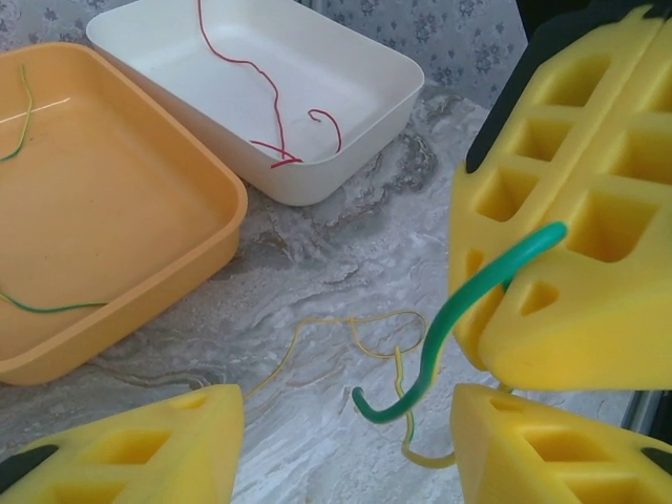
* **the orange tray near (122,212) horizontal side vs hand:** left
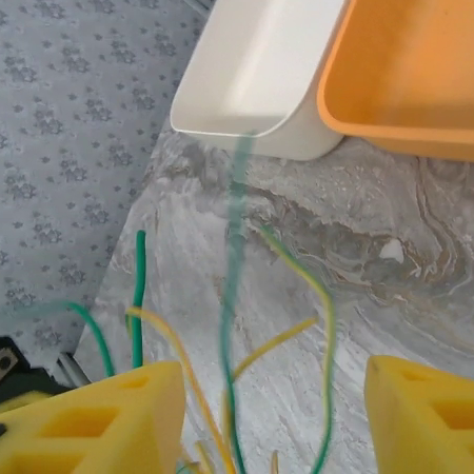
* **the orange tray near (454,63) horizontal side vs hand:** right
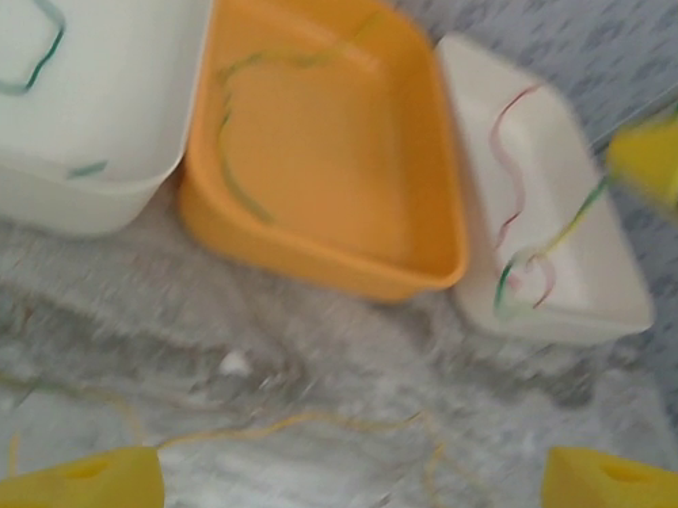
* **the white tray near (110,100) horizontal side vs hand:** left
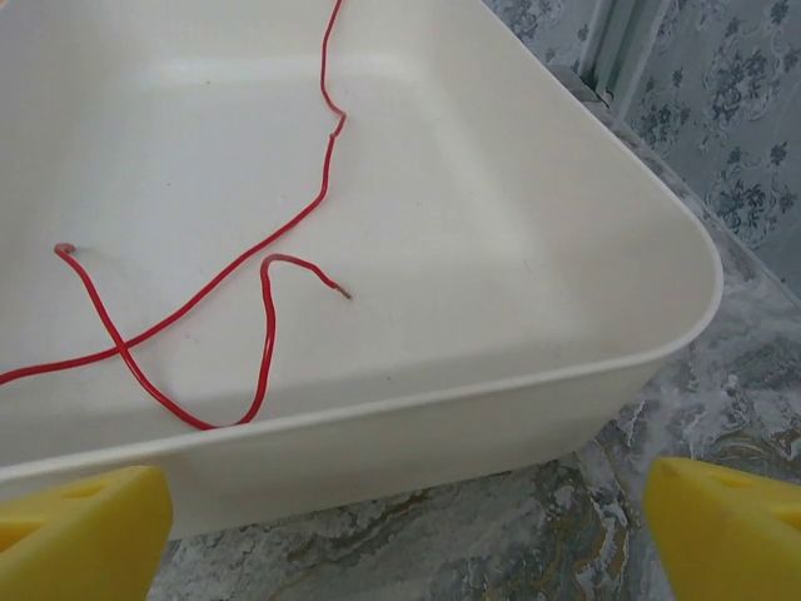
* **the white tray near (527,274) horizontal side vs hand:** right
